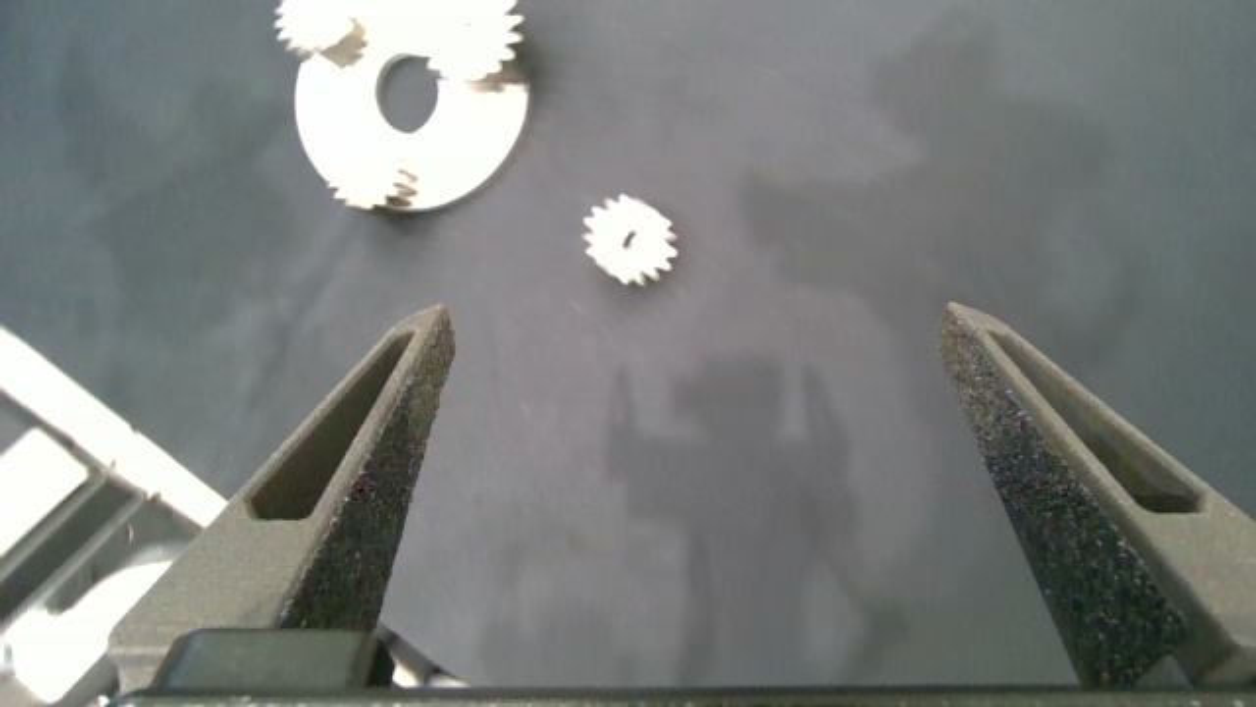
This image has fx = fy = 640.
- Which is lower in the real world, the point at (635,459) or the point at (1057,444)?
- The point at (635,459)
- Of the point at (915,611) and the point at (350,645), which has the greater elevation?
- The point at (350,645)
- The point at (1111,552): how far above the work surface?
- 27.1cm
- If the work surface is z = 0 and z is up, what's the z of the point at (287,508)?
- 28.1cm
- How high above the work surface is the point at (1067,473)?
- 26.3cm
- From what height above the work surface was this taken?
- 35.5cm
